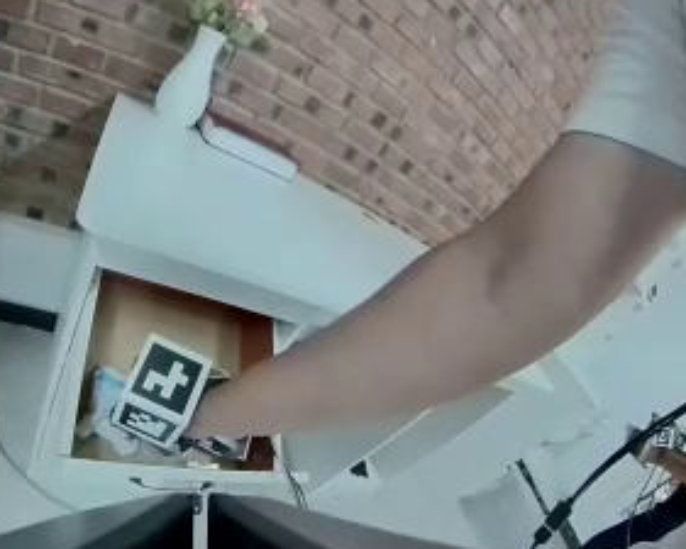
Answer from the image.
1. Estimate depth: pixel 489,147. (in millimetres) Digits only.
1417
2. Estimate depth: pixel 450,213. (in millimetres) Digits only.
1540
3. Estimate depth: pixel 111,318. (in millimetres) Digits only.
498
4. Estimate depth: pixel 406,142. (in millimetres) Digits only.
1247
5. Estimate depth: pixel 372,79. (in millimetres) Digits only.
1059
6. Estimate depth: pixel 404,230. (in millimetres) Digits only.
1490
